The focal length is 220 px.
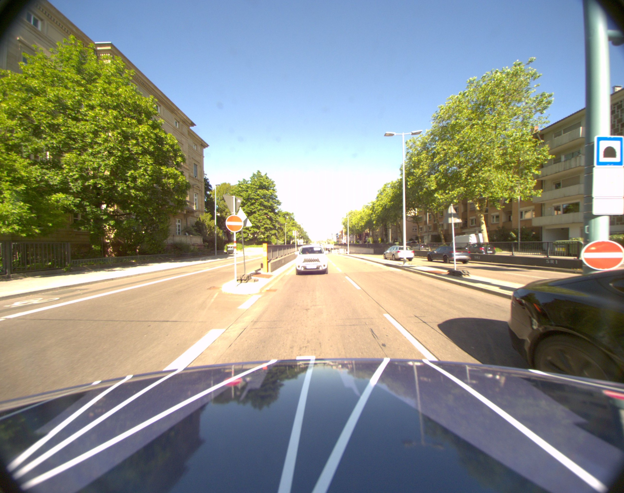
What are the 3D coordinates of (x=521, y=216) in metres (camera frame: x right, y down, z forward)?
(27.95, -4.35, 29.43)

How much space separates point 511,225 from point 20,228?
45362 mm

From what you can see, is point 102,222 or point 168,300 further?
point 102,222

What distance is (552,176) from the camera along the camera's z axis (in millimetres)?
25147

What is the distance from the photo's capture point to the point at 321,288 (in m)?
8.30

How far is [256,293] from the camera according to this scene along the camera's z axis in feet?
25.0

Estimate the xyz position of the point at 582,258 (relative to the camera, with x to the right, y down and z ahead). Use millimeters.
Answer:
(5439, 202, 4424)

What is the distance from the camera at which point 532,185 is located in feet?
74.8

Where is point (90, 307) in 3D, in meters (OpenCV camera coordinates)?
(-6.20, 1.62, 6.09)

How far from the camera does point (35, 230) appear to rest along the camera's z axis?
9.12 metres

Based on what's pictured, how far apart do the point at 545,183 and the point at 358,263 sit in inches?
1056

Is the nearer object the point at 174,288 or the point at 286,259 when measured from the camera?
the point at 174,288

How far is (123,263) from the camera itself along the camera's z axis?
14.0 meters

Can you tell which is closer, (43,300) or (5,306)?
(5,306)

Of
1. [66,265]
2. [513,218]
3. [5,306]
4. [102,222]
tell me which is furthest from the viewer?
[513,218]

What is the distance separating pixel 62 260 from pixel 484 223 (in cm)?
4024

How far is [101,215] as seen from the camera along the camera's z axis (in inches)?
460

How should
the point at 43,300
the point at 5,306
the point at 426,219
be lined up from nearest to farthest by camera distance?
1. the point at 5,306
2. the point at 43,300
3. the point at 426,219

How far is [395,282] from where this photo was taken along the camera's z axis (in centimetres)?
914

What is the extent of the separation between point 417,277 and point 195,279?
1053 centimetres

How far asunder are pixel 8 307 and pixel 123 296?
244 cm

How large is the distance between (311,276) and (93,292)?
8.91 m

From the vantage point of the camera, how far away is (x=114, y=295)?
7452mm
